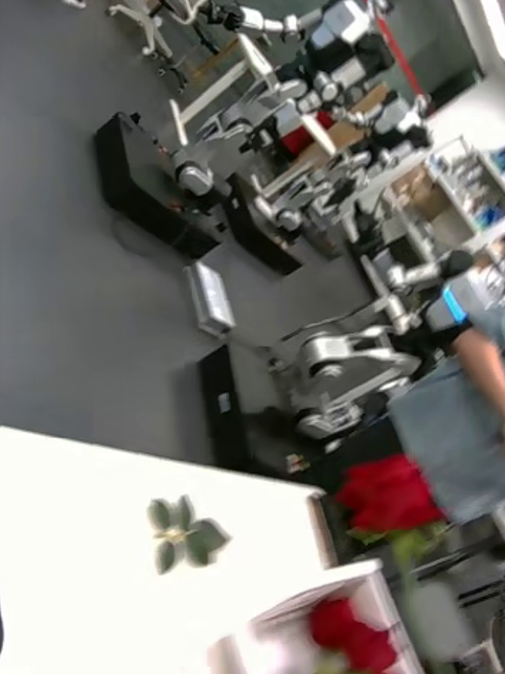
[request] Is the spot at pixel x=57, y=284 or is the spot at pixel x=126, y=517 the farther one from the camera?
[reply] the spot at pixel x=57, y=284
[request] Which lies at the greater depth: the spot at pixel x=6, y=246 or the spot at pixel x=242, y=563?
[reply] the spot at pixel x=6, y=246
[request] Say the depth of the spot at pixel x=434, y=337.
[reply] about 222 cm
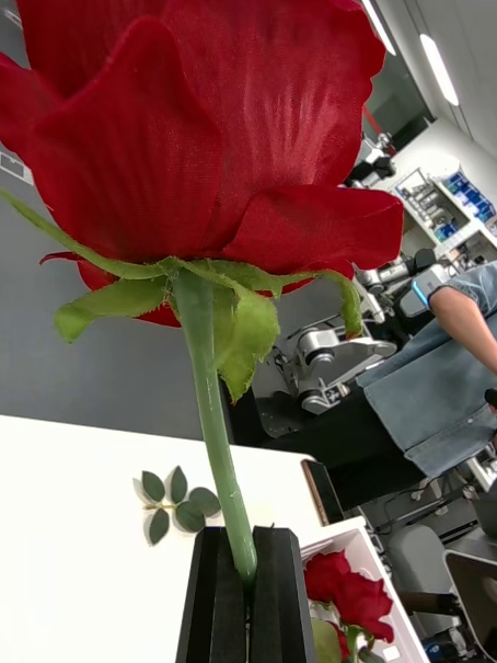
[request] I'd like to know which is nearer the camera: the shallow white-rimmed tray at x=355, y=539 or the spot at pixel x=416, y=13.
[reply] the shallow white-rimmed tray at x=355, y=539
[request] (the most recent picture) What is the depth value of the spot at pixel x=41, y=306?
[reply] about 169 cm
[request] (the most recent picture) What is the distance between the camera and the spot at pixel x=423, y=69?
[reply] about 540 cm
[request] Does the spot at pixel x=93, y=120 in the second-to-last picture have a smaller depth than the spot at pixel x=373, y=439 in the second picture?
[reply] no
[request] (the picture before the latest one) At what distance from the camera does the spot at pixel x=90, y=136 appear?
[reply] about 287 cm
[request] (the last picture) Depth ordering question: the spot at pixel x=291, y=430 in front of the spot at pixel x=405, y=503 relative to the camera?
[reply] yes
